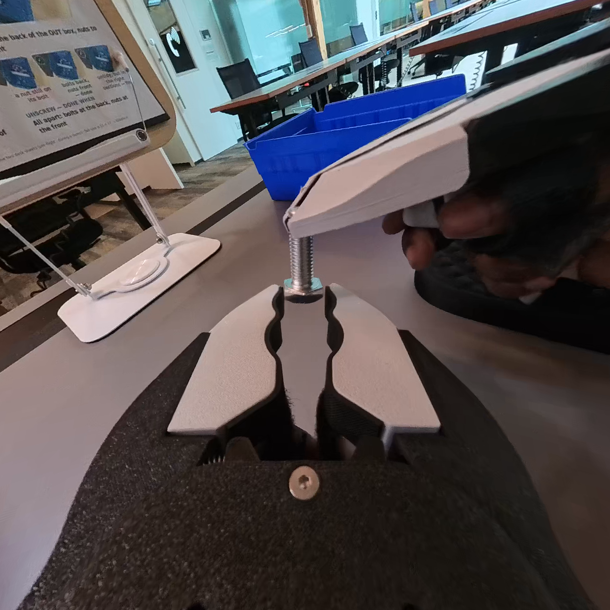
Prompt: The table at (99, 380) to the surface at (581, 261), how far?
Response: about 37.6 cm

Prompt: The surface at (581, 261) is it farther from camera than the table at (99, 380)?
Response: no

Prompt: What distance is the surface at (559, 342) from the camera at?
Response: about 17.1 cm

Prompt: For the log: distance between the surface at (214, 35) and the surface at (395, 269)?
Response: about 623.8 cm

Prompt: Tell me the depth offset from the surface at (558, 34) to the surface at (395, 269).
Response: about -92.7 cm

